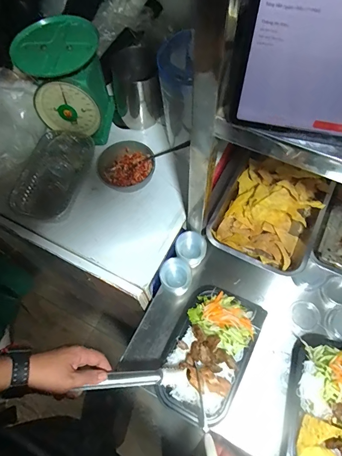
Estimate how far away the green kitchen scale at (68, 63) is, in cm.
68.9
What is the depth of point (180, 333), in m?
0.55
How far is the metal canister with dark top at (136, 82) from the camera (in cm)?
72.9
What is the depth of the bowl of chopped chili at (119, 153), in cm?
67.4
